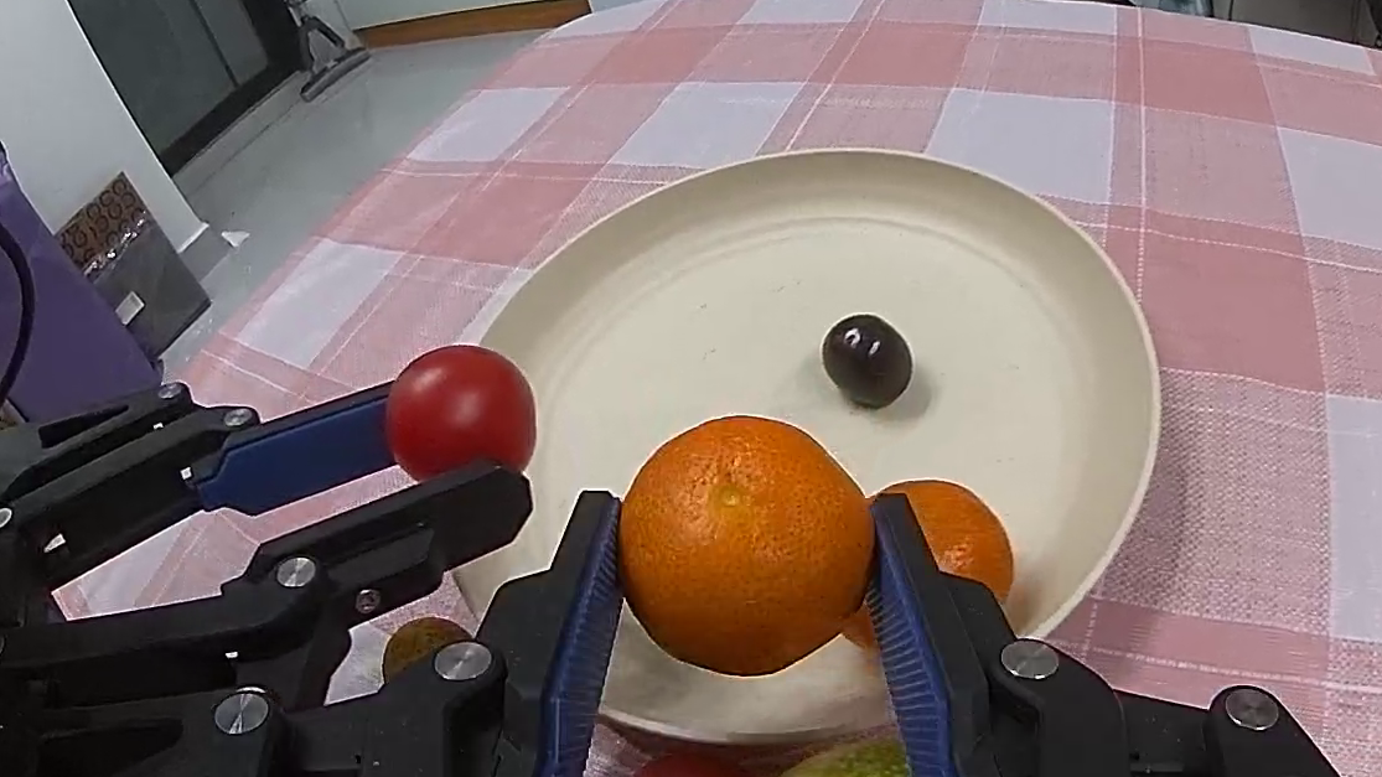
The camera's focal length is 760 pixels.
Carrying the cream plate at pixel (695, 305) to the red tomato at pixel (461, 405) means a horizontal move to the left in the frame.
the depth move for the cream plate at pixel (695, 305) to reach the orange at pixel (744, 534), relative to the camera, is closer
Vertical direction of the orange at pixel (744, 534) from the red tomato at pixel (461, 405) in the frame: down
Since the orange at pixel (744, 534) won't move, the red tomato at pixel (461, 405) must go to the right in the image to meet it.
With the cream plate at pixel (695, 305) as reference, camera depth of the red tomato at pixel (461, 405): closer.
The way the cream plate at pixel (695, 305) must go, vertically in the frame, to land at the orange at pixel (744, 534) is down.
